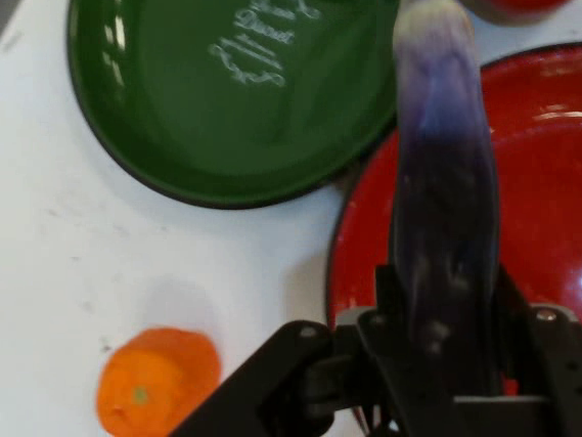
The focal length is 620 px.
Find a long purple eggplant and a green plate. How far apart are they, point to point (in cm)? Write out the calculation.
Long purple eggplant: pixel (441, 181), depth ≈ 15.8 cm
Green plate: pixel (225, 80), depth ≈ 38.2 cm
Gap across the image ≈ 11.3 cm
Depth gap = 38.2 − 15.8 = 22.4 cm
Straight-line distance = √(gap across the image² + depth gap²) = √(11.3² + 22.4²) = 25.1 cm
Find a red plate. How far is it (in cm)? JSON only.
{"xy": [572, 203], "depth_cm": 32.2}
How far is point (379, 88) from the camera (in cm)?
35.4
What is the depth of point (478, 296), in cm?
15.6
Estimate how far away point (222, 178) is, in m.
0.370
